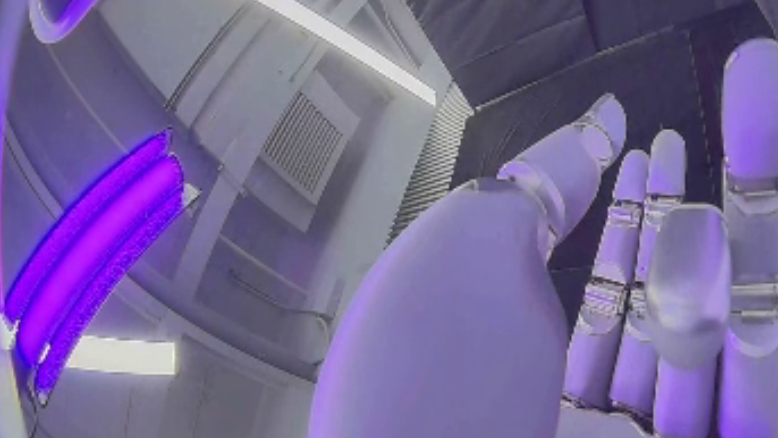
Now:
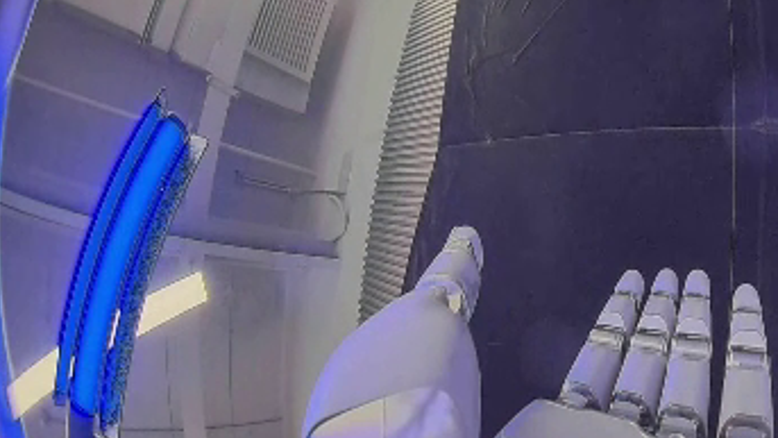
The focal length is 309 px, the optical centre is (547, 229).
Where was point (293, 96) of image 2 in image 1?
[298, 214]
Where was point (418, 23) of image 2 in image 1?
[421, 169]
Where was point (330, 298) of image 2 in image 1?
[304, 423]
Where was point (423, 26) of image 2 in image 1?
[425, 172]
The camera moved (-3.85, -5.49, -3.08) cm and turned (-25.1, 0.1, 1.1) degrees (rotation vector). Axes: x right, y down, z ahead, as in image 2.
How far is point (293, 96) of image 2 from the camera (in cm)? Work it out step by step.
Same point in image 1: (298, 214)
Lens distortion: too large to triangulate
Depth ≈ 122.4 cm
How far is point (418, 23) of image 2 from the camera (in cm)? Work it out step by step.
Same point in image 1: (421, 169)
Lens distortion: too large to triangulate
Depth ≈ 125.1 cm
